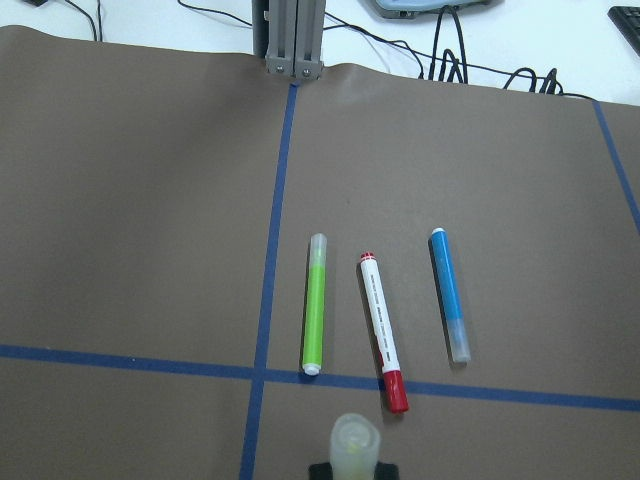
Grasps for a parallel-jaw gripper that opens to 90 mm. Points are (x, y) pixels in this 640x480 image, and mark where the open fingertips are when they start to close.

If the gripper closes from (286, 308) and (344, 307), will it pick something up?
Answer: Yes

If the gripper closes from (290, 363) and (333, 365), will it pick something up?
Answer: No

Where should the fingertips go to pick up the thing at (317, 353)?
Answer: [[295, 299], [335, 303]]

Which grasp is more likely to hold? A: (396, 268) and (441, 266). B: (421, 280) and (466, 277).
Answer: B

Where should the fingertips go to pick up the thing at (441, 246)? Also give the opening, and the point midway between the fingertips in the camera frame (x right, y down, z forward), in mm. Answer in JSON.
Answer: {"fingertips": [[428, 291], [465, 292]], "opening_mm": 36, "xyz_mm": [120, 48, 437]}

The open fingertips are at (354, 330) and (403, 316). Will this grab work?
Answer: Yes

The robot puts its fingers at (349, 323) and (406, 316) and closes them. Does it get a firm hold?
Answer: Yes

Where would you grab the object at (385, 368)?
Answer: [[360, 329], [399, 326]]

